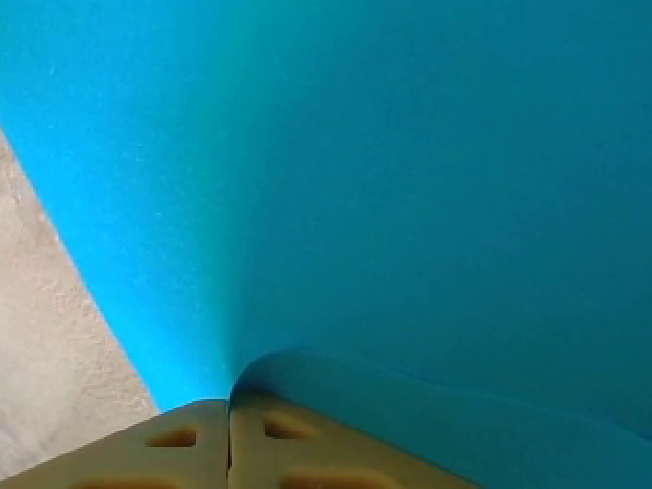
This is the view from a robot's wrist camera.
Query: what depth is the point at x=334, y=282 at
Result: 6.8 cm
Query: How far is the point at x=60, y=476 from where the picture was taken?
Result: 7.2 cm
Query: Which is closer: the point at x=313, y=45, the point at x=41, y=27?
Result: The point at x=313, y=45
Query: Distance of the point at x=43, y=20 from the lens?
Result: 7.2 cm
